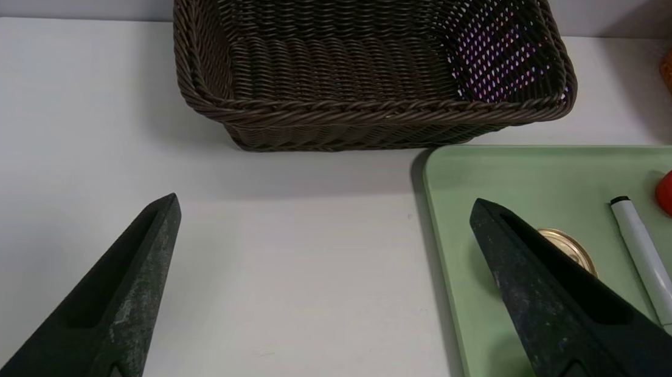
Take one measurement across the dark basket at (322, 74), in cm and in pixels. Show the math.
Real span: about 29.3 cm
Opposite edges: (177, 75), (574, 75)
Span in pixels = 574 - 177 = 397 px
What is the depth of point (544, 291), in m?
0.088
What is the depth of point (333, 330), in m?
0.302
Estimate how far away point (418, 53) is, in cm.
42.3
